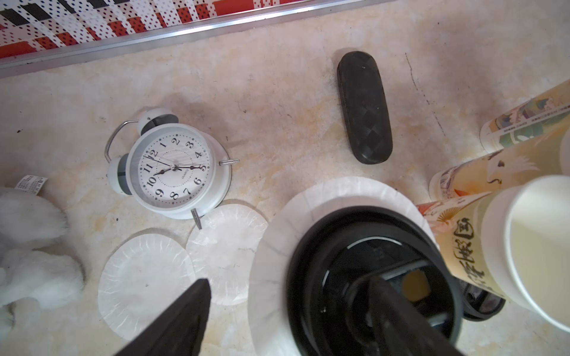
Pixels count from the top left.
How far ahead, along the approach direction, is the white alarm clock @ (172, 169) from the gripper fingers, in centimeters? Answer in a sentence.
To be level with the white alarm clock @ (172, 169), the gripper must still advance 16 cm.
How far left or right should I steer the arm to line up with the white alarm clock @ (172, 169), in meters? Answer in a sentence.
The lateral offset of the white alarm clock @ (172, 169) from the gripper fingertips is 0.14 m left.
